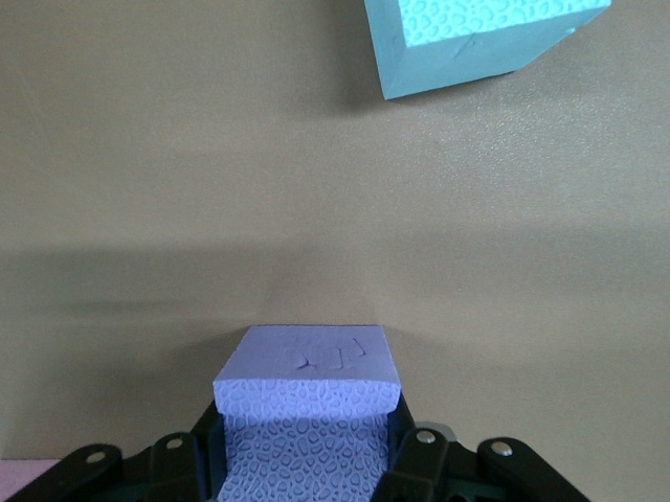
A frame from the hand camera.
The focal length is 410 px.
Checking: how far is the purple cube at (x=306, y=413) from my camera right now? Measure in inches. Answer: approximately 4.9in
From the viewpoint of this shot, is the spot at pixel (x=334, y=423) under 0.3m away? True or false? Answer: true
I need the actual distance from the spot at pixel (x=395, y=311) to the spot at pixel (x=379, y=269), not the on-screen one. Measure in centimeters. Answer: approximately 2.1cm
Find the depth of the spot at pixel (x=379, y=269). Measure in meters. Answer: approximately 0.183m
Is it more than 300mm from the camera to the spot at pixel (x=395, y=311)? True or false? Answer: false
